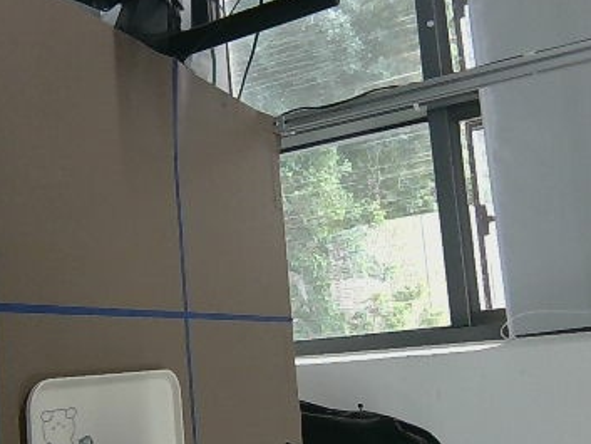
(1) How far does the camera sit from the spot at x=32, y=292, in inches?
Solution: About 33.4 inches.
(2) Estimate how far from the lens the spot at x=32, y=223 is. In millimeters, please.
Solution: About 866 millimeters.
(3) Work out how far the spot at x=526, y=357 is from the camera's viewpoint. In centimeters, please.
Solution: About 222.1 centimeters.
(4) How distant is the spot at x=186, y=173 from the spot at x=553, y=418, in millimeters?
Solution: About 1443 millimeters.
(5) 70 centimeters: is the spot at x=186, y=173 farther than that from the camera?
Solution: Yes.
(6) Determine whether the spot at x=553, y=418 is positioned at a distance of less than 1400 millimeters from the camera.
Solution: No.
